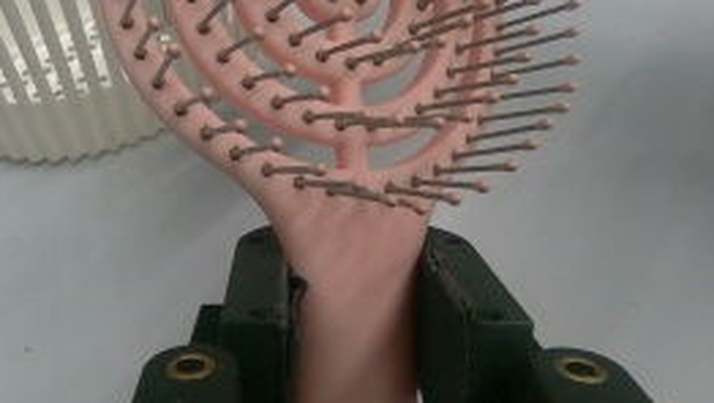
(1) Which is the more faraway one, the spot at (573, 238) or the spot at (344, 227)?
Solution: The spot at (573, 238)
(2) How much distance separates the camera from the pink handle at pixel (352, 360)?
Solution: 0.087 metres
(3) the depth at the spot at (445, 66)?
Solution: 0.089 metres
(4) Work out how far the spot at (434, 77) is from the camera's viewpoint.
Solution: 0.088 metres
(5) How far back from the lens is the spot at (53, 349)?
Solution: 0.165 metres
